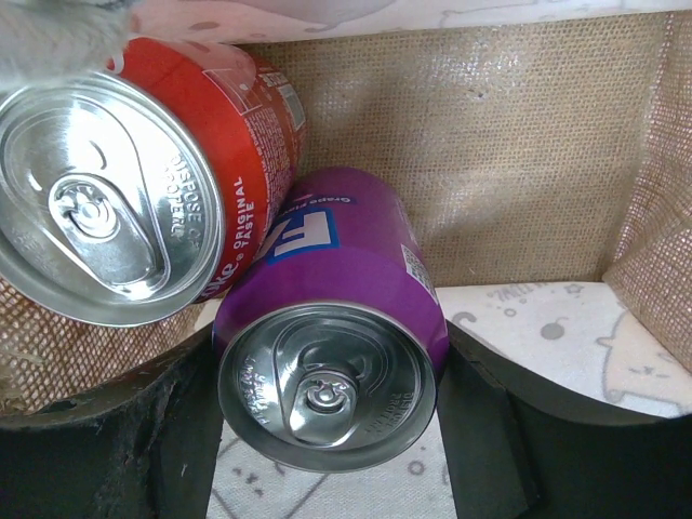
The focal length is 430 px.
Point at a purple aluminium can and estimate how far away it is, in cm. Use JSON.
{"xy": [330, 334], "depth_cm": 9.8}
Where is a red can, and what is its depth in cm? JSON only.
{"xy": [239, 107], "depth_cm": 9.4}
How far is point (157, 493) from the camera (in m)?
0.078
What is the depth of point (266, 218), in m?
0.100
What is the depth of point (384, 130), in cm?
18.5
